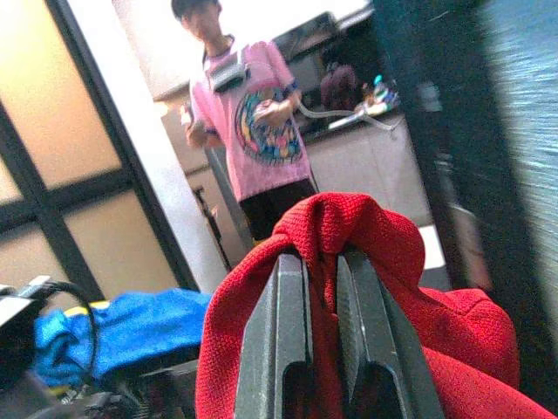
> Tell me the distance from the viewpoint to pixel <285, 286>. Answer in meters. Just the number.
0.082
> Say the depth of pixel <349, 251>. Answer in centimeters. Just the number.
9.5
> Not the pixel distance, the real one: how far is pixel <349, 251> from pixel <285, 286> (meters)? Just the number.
0.022
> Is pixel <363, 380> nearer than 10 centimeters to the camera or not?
yes
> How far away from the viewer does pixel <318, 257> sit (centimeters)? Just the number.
9.6
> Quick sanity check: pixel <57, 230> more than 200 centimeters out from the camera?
no
